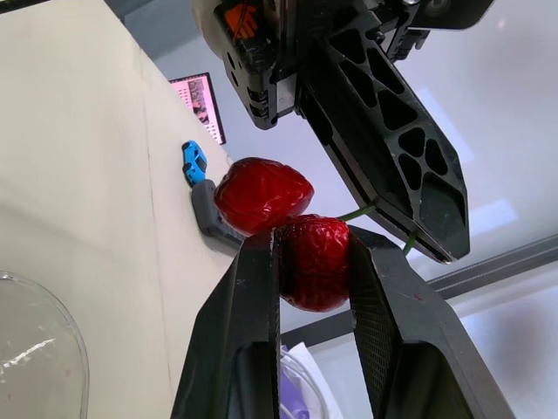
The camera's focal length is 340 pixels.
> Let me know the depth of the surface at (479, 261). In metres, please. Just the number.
0.794
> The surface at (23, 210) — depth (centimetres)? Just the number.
24.6
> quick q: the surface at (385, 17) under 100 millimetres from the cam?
No
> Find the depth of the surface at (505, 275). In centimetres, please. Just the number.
76.8
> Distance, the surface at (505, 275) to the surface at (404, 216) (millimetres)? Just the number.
840
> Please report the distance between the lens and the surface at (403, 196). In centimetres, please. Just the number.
9.0
